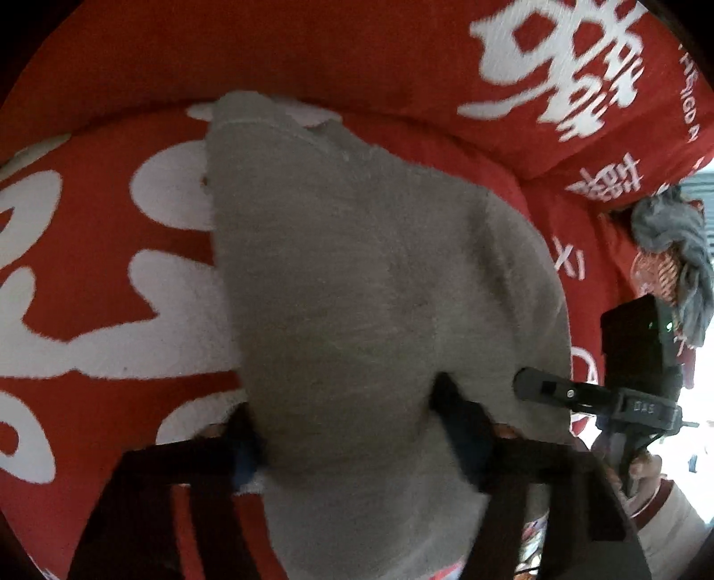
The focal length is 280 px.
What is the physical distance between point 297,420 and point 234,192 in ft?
0.33

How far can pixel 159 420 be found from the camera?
0.11 meters

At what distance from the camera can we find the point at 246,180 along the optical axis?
10.8cm

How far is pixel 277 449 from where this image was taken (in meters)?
0.09

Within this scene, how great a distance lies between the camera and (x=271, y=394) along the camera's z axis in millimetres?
99

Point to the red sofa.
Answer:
(112, 134)

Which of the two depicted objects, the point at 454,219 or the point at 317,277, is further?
the point at 454,219

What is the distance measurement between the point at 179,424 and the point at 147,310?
0.201 ft

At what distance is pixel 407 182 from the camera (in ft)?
0.51

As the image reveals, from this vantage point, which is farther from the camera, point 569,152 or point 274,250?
point 569,152

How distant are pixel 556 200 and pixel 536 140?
228mm

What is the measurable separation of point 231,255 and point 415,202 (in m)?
0.11

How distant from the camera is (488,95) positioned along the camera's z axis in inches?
5.03

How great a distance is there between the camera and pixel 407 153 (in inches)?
7.91

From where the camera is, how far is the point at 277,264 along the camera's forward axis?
0.345 ft

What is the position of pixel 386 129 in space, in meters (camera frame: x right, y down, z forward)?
(0.025, -0.144, 0.191)

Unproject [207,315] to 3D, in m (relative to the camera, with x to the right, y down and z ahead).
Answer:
(-0.076, 0.005, 0.126)

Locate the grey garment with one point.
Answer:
(357, 268)

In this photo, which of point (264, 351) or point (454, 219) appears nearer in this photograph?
point (264, 351)
